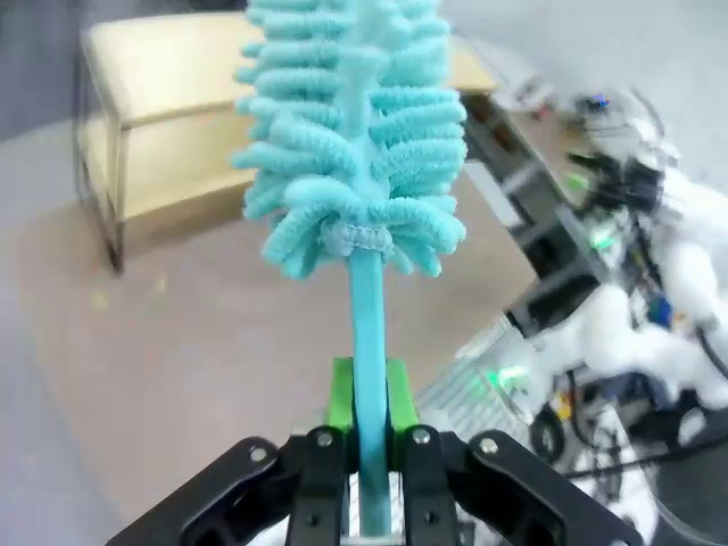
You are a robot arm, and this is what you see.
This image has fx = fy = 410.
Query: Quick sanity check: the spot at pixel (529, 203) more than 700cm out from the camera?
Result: No
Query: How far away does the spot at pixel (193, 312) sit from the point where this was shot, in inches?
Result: Approx. 25.0in
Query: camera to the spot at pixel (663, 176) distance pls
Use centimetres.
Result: Approx. 52.9cm
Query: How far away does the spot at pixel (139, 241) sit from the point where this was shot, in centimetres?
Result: Approx. 63.3cm
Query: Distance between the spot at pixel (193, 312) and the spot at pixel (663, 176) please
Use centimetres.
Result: Approx. 79.9cm
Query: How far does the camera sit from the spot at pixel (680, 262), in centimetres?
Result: Approx. 55.2cm
